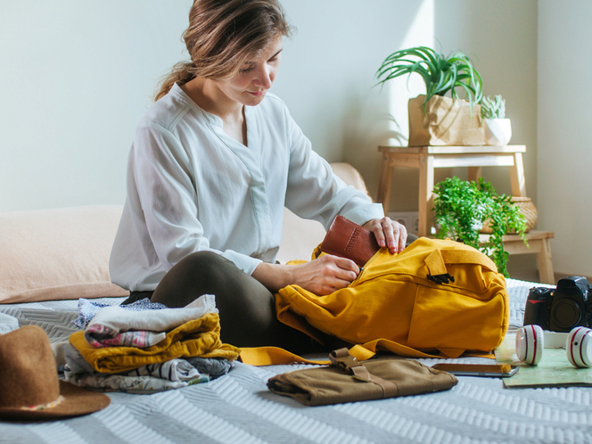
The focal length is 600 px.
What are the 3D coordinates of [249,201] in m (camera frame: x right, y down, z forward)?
(-0.10, -0.04, 1.25)

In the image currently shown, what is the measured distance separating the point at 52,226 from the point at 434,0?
1821 millimetres

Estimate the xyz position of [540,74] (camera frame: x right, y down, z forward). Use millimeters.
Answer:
(1151, -694, 2851)

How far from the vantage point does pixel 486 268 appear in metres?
1.01

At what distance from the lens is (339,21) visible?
231cm

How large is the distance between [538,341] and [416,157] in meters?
1.39

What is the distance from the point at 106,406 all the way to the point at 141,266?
49cm

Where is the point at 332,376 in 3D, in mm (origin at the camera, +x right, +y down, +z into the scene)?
(48, 207, 809)

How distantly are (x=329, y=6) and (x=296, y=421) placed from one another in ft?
6.25

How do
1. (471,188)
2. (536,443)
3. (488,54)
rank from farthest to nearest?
1. (488,54)
2. (471,188)
3. (536,443)

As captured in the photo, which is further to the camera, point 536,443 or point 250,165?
point 250,165

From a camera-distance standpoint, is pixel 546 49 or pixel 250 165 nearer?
pixel 250 165

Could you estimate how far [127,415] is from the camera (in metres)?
0.70

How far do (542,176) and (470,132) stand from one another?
2.59 ft

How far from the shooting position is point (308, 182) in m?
1.43

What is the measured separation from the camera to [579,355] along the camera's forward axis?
2.88 feet

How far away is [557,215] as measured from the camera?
284 centimetres

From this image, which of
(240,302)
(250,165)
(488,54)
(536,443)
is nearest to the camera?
(536,443)

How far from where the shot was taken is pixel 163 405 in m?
0.74

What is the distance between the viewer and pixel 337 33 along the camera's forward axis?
2.31 metres

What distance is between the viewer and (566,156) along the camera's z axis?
109 inches

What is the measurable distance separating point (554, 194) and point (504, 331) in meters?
2.09

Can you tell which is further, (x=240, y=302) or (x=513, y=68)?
(x=513, y=68)
